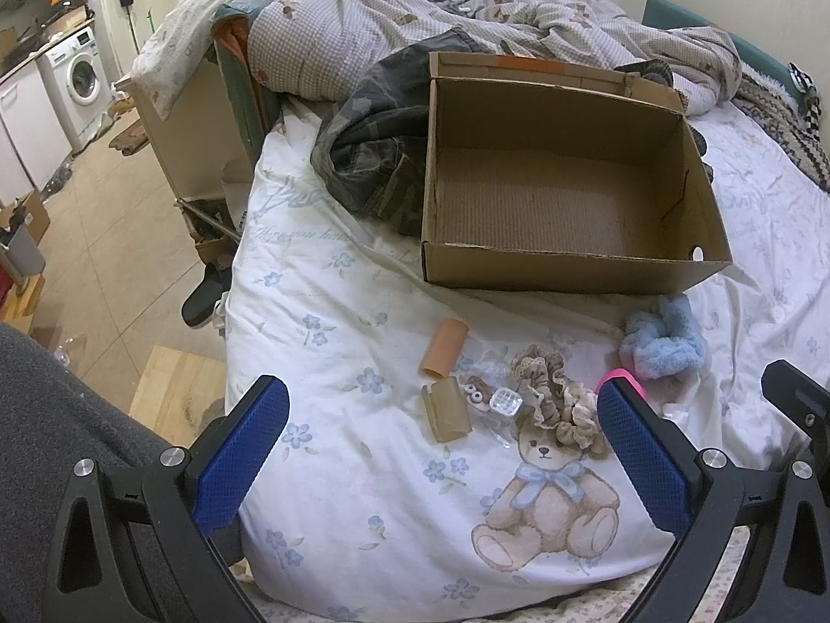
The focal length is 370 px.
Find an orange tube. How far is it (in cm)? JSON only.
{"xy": [444, 348], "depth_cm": 29.6}
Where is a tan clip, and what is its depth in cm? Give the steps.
Position in the image: (444, 410)
Endpoints: (428, 415), (467, 403)
Size in pixels = √((467 - 428)² + (415 - 403)²) = 41 px
True size ≈ 3.0 cm
Distance from the camera = focal length · true size / size in pixels = 370 · 3.0 / 41 = 27.1 cm
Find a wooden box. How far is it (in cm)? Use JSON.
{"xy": [174, 390], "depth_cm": 55.9}
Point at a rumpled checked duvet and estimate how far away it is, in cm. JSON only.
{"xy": [357, 16], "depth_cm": 53.9}
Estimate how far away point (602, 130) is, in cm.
37.0
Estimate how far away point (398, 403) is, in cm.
27.0
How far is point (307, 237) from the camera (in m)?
0.375
